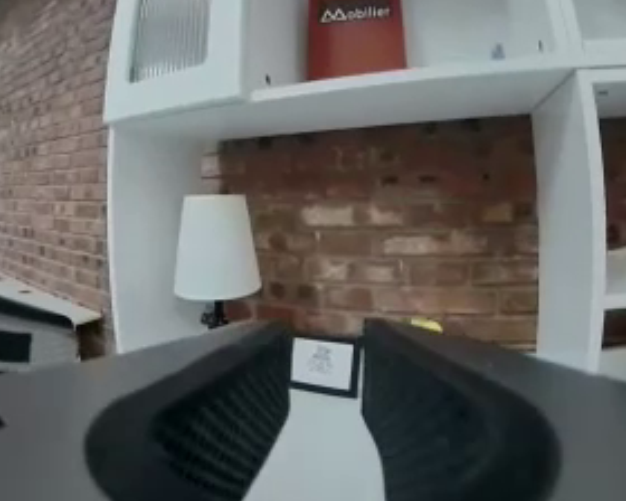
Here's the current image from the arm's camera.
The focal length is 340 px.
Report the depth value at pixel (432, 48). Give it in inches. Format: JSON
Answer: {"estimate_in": 20.2}
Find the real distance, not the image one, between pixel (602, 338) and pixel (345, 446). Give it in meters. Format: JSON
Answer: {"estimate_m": 0.521}
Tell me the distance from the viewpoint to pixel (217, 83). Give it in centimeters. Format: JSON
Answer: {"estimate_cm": 40.4}
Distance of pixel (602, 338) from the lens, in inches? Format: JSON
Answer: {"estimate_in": 21.9}
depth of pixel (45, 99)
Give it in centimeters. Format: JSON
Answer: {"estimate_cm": 112.2}
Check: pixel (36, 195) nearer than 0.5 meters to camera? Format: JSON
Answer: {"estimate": false}
